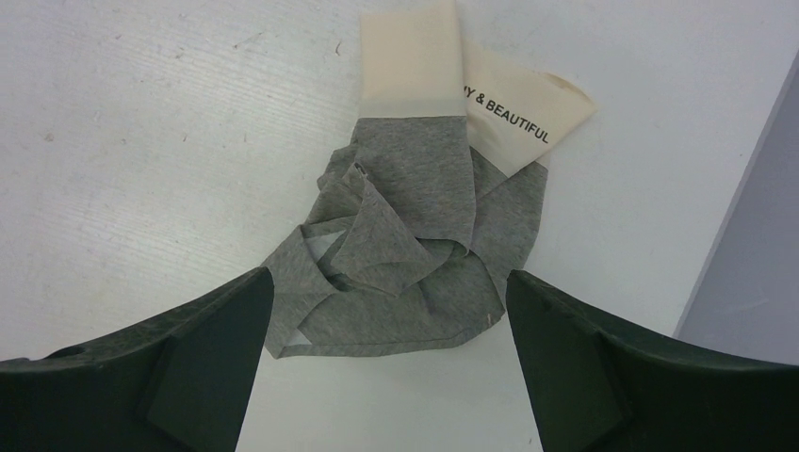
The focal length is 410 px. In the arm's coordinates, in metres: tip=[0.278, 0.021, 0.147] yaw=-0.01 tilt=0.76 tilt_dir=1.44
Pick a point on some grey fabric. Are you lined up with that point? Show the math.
Grey fabric: pixel (406, 249)
Going straight down, the gripper lands at: (374, 240)
Gap right in the picture: about 0.019 m
Gap up in the picture: about -0.006 m
Picture right, in the arm's axes = (cos(yaw), sin(yaw)) = (cos(-0.01), sin(-0.01)) = (1.000, -0.010)
Picture up, in the arm's axes = (-sin(yaw), cos(yaw)) = (0.010, 1.000)
Move = gap right * picture right + gap up * picture up = 0.019 * (1.000, -0.010) + (-0.006) * (0.010, 1.000) = (0.019, -0.006) m
New position = tip + move = (0.278, 0.021) + (0.019, -0.006) = (0.297, 0.015) m
Distance to move = sqrt(0.019^2 + (-0.006)^2) = 0.01992 m
Lined up (within 0.02 m)? 0.01992 < 0.02, so yes
